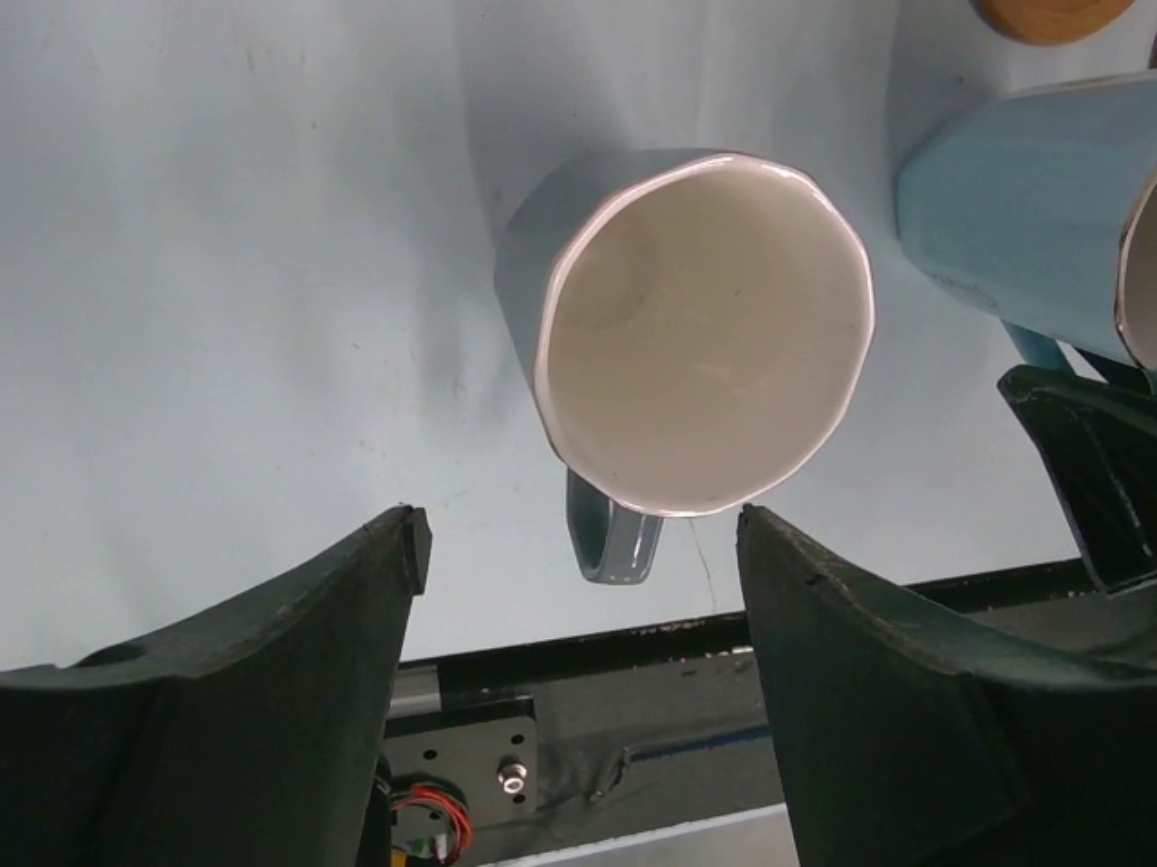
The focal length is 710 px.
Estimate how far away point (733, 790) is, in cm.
39.4
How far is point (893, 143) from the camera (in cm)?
27.1
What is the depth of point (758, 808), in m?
0.406
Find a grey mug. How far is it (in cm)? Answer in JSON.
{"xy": [705, 326], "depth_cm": 22.9}
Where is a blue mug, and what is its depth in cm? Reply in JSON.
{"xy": [1004, 201], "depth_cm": 21.7}
